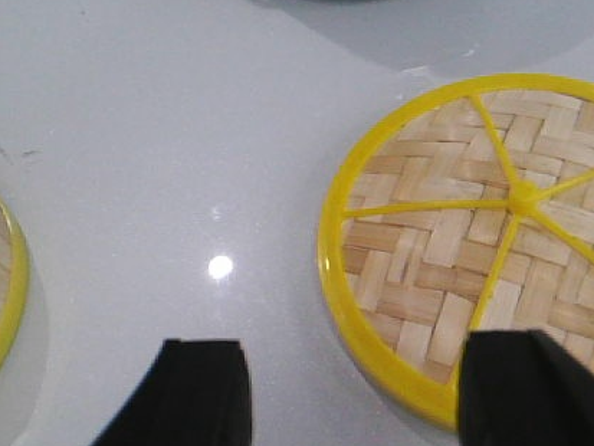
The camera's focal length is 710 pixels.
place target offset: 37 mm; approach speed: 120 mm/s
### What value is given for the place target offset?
37 mm

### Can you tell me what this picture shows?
A round woven disc with a yellow rim and spokes sits on a shiny pale surface, with part of a similar one at the left edge and dark gripper fingers at the bottom.

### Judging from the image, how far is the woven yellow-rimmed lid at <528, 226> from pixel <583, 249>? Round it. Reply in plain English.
Somewhere around 0.03 m.

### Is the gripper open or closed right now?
The gripper is open, with a wide gap between its fingers.

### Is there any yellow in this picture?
Yes, there is.

